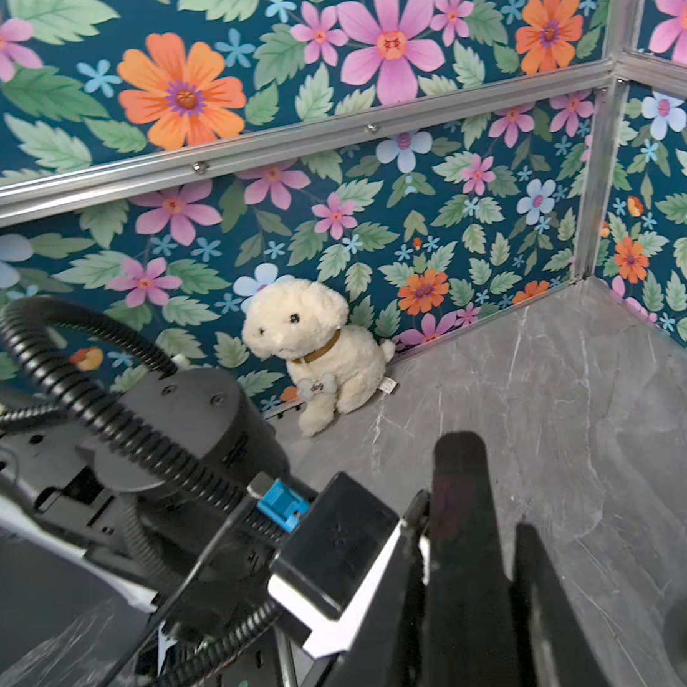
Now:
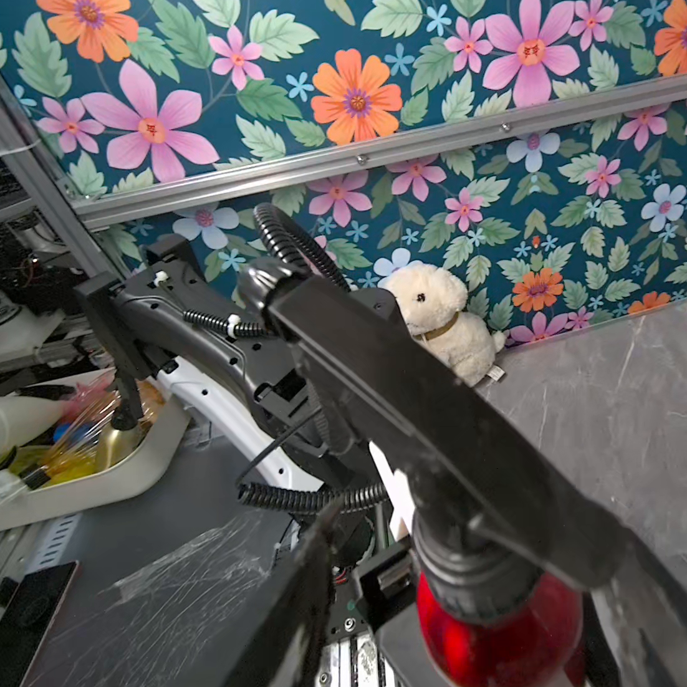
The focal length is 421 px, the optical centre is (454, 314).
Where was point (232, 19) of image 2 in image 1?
out of view
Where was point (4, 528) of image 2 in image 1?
out of view
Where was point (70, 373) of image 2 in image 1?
out of view
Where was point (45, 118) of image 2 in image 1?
out of view
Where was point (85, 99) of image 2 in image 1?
out of view
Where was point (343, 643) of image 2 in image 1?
out of view
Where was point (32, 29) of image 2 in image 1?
out of view
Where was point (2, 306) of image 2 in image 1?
out of view
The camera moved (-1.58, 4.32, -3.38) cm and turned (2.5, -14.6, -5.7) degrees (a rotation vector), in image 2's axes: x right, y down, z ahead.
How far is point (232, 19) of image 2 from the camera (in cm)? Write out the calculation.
Same point in image 1: out of view, so can't triangulate
Estimated depth: about 49.0 cm
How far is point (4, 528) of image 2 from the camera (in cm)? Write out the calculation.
Same point in image 1: out of view, so can't triangulate
Estimated depth: about 64.1 cm
